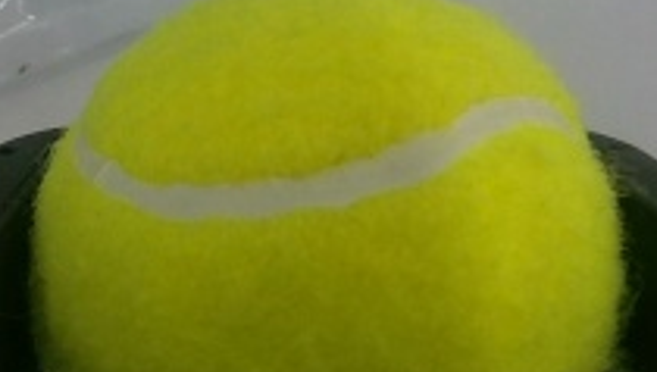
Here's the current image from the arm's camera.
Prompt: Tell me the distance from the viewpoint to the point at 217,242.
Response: 2.5 inches

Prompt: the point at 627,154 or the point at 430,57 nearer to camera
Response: The point at 430,57

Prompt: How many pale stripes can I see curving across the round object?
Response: Just one

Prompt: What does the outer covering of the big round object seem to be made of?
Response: Fuzzy felt

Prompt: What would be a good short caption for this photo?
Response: A close-up of a bright yellow tennis ball in front of something dark.

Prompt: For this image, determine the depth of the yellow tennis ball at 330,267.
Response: 2.5 inches

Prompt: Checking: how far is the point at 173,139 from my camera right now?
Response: 2.6 inches

